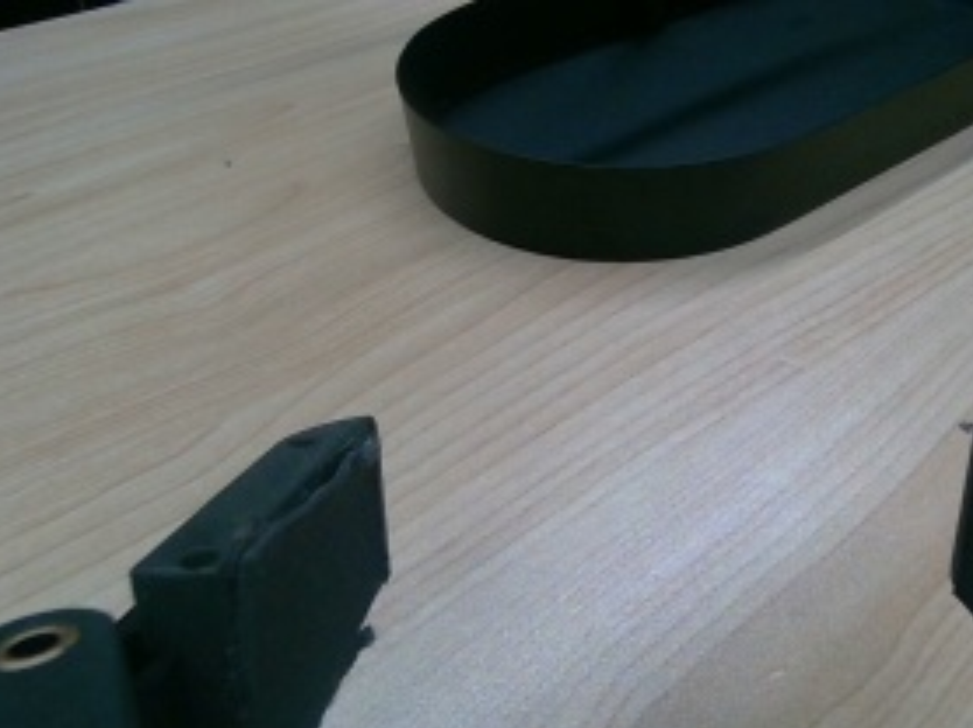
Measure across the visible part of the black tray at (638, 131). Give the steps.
Actual size ~ 19.3 cm
Opposite edges: (411, 129), (960, 129)
Size in the image = 960 - 411 = 549 px
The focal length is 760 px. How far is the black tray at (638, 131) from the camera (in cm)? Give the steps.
Depth = focal length * actual size / size in the image = 760 * 19.3 / 549 = 26.7 cm
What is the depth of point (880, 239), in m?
0.234
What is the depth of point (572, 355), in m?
0.202
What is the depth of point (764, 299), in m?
0.216
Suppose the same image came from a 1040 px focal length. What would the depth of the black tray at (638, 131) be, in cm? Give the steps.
Depth = focal length * actual size / size in the image = 1040 * 19.3 / 549 = 36.6 cm
